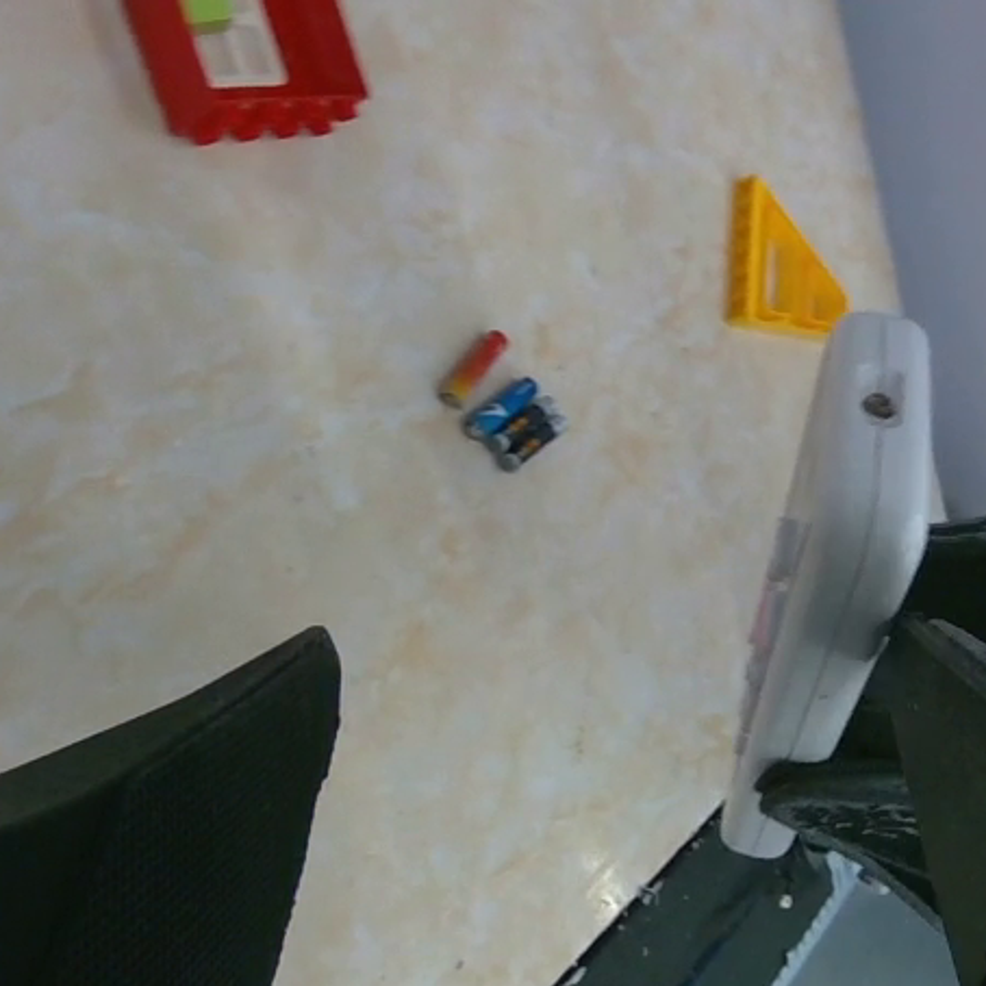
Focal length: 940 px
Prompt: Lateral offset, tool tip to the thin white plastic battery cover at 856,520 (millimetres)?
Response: right: 34 millimetres

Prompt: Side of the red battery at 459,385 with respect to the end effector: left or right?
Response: left

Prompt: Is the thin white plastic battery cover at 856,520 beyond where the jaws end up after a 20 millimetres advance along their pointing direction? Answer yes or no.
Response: no

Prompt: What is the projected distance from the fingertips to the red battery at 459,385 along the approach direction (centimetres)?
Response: roughly 22.2 centimetres

